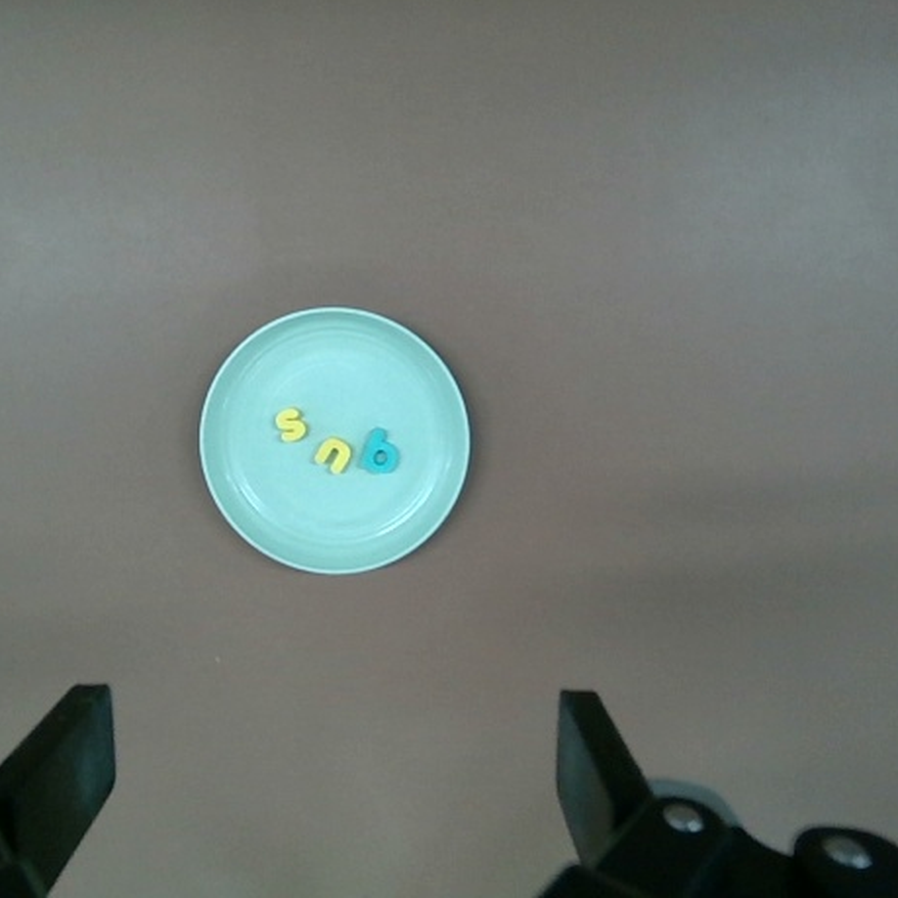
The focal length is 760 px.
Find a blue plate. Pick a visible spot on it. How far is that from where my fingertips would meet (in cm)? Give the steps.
Where the fingertips would meet: pixel (342, 707), depth: about 16.4 cm
Blue plate: pixel (359, 374), depth: about 57.2 cm
Forward = object depth - fingertip depth = 57.2 - 16.4 = 40.8 cm
Right of the fingertips: about -1.4 cm
Down from the fingertips: about -10.3 cm
Total distance = sqrt(forward^2 + right^2 + down^2) = sqrt(40.8^2 + (-1.4)^2 + (-10.3)^2) = 42.1 cm
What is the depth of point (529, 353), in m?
0.575
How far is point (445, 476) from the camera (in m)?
0.572
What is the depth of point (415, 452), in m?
0.578
